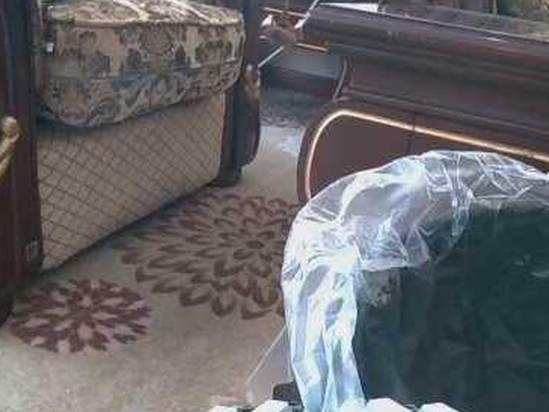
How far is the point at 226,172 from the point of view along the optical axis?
58.87 inches

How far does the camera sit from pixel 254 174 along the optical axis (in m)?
1.662

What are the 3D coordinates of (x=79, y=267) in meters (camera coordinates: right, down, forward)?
(-0.349, 0.112, 1.062)

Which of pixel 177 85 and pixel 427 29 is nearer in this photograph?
pixel 427 29

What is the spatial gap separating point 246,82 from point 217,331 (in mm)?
693

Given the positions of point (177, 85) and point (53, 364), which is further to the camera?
point (177, 85)

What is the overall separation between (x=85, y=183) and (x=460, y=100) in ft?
2.070

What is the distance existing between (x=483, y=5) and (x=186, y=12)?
3.048 feet

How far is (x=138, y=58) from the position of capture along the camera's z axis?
0.927 metres

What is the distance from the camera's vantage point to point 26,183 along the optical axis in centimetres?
84.5

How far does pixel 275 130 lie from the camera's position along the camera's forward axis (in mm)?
2117

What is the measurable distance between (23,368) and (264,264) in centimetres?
50.6

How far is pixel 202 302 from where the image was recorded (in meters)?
1.009

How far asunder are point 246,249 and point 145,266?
0.217 meters

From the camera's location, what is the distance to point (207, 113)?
1309mm

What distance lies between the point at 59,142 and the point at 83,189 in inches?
4.18

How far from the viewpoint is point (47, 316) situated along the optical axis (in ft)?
2.991

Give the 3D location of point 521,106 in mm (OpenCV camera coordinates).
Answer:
(232, -93, 564)

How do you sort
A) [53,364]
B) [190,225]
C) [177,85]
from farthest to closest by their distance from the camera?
[190,225] > [177,85] > [53,364]

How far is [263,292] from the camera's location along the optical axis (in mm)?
1067

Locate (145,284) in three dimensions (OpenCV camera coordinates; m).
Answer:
(-0.227, 0.140, 1.042)

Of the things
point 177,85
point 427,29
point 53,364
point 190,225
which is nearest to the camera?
point 427,29

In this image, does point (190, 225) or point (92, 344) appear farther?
point (190, 225)
